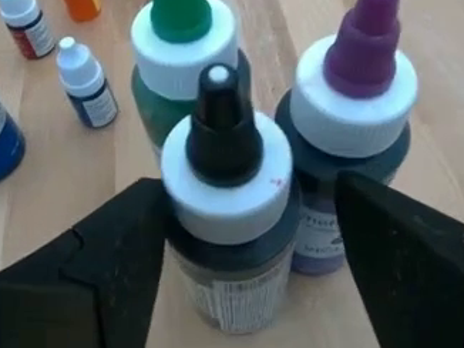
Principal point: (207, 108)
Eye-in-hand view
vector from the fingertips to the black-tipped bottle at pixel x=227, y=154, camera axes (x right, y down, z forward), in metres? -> (-0.007, -0.010, -0.022)
